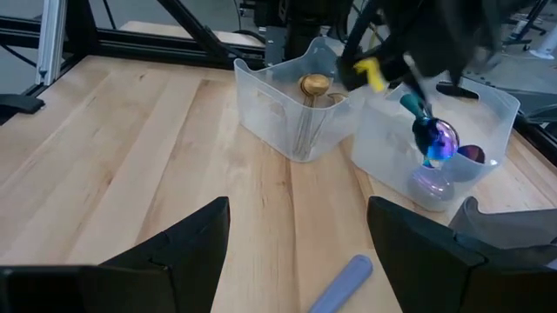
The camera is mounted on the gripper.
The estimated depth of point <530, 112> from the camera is eighteen inches.
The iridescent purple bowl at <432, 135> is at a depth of ten inches.
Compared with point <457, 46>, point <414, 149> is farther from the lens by two inches.
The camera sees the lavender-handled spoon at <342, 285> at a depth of nine inches.
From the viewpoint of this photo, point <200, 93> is seventeen inches away.
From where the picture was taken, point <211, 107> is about sixteen inches away.
